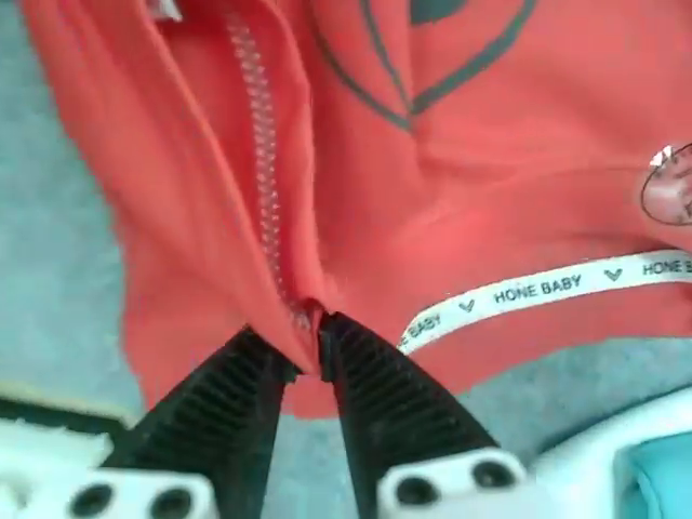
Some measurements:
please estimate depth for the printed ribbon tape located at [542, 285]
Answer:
about 15.5 centimeters
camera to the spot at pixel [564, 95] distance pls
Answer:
about 13.3 centimeters
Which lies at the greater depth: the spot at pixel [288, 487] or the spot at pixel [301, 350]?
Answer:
the spot at pixel [288, 487]
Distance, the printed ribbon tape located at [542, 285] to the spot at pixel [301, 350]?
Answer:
about 8.1 centimeters
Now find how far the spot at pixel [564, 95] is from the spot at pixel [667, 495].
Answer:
about 13.0 centimeters
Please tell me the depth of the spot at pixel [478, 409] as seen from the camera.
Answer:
about 18.5 centimeters
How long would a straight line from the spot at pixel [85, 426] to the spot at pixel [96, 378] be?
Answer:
about 2.0 centimeters
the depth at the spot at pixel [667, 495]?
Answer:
about 15.6 centimeters
